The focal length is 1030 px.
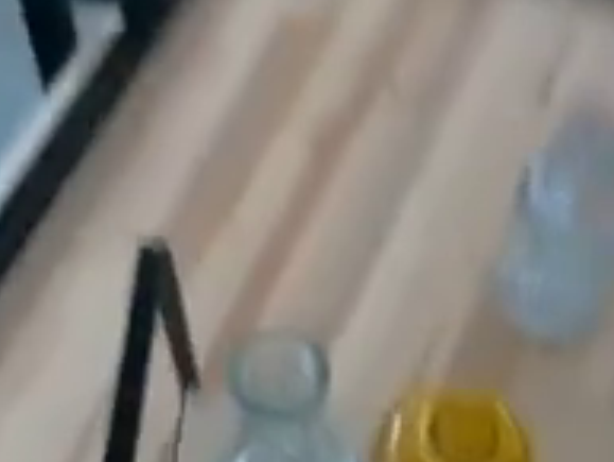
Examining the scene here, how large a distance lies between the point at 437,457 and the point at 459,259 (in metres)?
0.219

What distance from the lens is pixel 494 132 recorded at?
63.1cm

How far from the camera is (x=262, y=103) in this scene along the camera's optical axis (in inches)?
25.23

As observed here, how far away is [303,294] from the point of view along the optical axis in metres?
0.570

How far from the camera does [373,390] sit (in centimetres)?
54.0

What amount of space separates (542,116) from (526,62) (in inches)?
1.62

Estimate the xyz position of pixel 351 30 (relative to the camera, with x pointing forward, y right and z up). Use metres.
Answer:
(0.672, 0.024, 0.123)

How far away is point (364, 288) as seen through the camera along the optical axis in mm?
573

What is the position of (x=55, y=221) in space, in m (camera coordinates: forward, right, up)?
(0.593, -0.147, 0.006)

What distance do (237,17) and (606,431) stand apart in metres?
0.349

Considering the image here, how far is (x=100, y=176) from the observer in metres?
0.610

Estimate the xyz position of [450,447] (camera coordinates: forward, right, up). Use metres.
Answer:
(0.385, 0.052, -0.080)

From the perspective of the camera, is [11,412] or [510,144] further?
[510,144]

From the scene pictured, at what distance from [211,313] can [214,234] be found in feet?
0.167

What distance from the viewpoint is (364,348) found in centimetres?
55.3

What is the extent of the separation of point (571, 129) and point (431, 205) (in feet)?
0.318

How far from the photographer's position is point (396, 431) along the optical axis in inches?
15.72

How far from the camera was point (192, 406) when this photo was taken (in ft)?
1.599

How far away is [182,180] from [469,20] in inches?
8.16

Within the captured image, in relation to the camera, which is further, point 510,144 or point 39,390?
point 510,144
